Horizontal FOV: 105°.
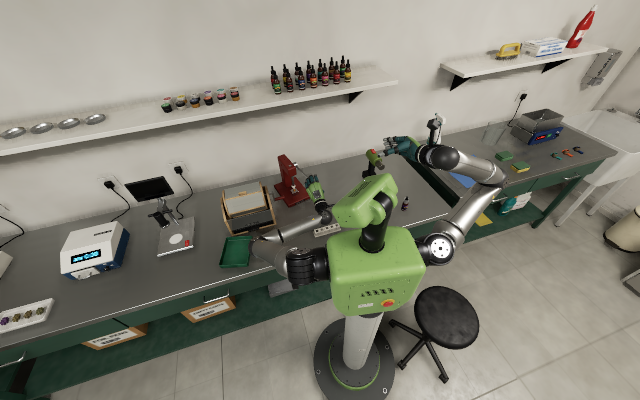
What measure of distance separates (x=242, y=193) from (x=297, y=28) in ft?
2.764

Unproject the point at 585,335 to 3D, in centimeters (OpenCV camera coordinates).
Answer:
(186.0, 94.9, 173.5)

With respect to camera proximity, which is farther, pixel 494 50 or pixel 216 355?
pixel 216 355

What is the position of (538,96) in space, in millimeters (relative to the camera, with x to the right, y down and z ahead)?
(1778, -842, 2015)

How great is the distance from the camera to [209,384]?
163.3 centimetres

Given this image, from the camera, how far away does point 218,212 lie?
1.486 meters

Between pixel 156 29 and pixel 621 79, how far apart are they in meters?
3.461

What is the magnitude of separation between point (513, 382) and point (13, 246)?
306.9cm

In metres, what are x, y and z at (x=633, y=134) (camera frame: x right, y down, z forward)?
(2.598, -0.543, 2.052)

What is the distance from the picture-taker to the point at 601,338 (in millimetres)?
1717

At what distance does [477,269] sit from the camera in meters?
2.115

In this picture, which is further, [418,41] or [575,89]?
[575,89]

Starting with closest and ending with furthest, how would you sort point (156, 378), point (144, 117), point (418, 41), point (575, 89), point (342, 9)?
point (144, 117), point (342, 9), point (418, 41), point (156, 378), point (575, 89)

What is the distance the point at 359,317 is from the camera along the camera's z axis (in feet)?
3.028

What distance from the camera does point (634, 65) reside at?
6.676ft

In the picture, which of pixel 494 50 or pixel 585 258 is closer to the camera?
pixel 494 50

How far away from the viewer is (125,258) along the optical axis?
1286 mm

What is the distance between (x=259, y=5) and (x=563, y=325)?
276.8 cm

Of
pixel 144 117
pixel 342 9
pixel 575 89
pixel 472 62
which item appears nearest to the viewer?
pixel 144 117

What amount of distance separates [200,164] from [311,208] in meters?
0.730

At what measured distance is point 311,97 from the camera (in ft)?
3.838

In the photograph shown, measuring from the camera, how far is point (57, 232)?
4.698ft

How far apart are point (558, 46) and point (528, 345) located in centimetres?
195.6
